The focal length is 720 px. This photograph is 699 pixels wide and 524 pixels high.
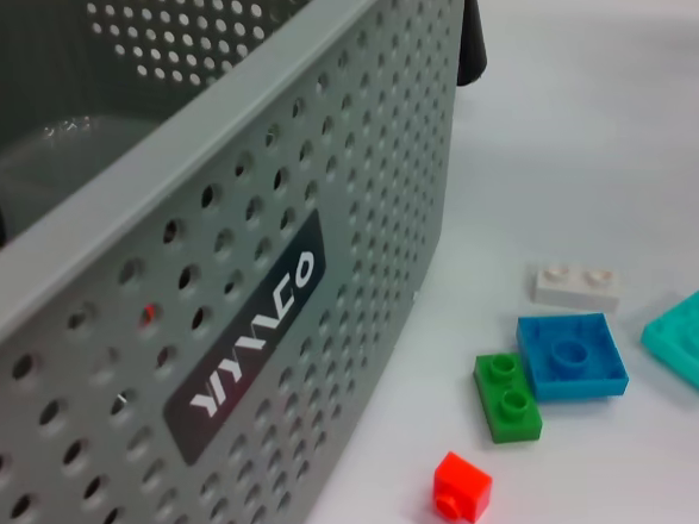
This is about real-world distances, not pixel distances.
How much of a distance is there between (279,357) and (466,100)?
278 millimetres

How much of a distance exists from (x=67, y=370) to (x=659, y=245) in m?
0.272

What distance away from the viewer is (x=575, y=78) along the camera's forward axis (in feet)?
1.369

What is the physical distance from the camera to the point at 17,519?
0.341 feet

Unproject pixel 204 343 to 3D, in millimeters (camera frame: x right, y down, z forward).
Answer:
(-27, 15, 133)

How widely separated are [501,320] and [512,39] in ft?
0.780

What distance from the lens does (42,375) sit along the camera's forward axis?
0.099m

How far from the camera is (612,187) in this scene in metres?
0.343

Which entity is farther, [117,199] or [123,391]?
[123,391]

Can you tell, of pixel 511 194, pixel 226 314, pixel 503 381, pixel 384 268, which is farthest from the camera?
pixel 511 194

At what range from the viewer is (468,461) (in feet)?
0.797

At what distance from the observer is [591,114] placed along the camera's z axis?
38.8cm

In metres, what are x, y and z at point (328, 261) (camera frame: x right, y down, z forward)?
(-0.005, 0.000, 0.175)

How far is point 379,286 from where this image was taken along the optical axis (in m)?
0.220

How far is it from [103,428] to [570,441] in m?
0.178

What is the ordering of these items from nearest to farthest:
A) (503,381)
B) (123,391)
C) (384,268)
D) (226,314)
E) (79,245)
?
(79,245)
(123,391)
(226,314)
(384,268)
(503,381)

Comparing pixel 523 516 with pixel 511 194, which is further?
pixel 511 194

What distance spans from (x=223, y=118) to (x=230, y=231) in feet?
0.092

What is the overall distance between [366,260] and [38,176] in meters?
0.232

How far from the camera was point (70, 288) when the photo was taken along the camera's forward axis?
0.322 ft

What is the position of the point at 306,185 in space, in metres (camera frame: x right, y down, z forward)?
(-0.009, -0.016, 0.153)

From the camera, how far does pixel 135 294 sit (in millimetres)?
111

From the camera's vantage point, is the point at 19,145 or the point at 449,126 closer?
the point at 449,126
